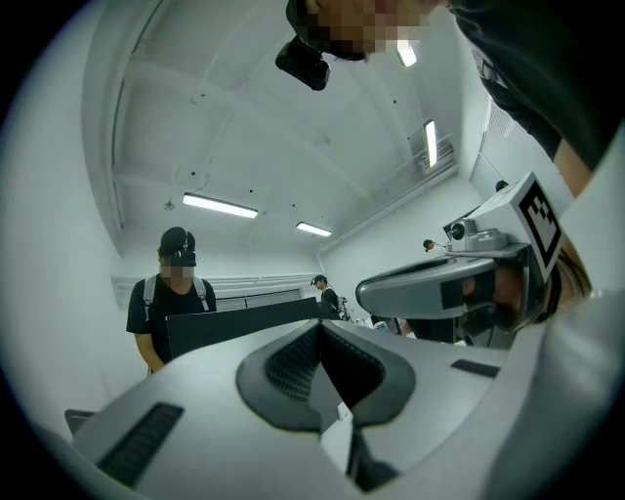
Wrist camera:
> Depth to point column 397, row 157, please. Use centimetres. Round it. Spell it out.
Two hundred ninety-nine centimetres
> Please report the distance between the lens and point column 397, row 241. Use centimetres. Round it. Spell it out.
Three hundred fifty-five centimetres
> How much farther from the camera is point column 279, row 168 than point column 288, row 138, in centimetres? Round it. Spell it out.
Fifty-seven centimetres
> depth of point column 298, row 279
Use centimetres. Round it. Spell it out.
Four hundred centimetres
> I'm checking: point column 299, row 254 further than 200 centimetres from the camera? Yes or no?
Yes
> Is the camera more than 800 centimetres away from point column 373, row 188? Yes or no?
No
